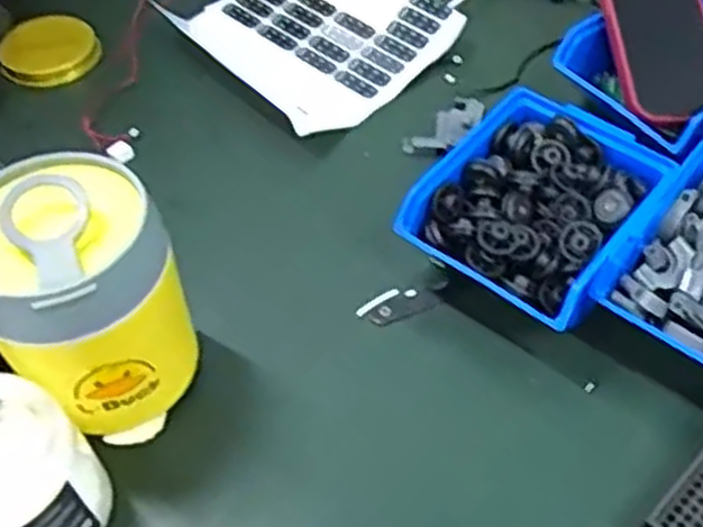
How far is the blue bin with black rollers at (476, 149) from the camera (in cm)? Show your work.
Edges: (404, 195), (586, 309)
True size ≈ 12.9 cm
Apparent size = √((586 − 404)² + (309 − 195)²) = 215 px
Focal length ≈ 870 px
Distance = focal length × true size / apparent size = 870 × 12.9 / 215 = 52.2 cm
